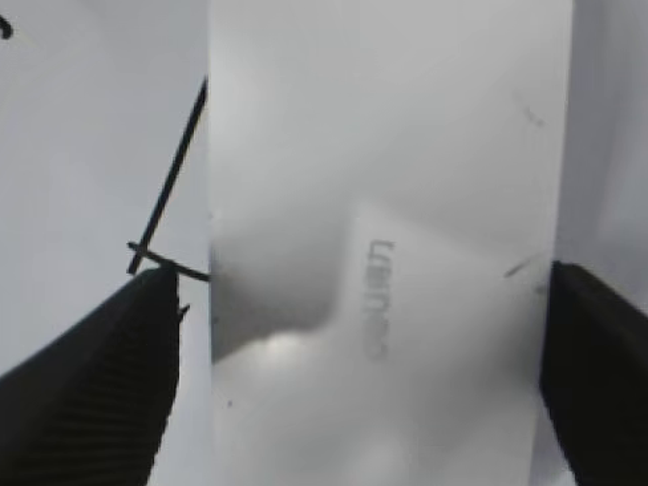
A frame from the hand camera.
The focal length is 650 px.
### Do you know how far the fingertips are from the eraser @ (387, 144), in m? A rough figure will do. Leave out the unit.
0.03

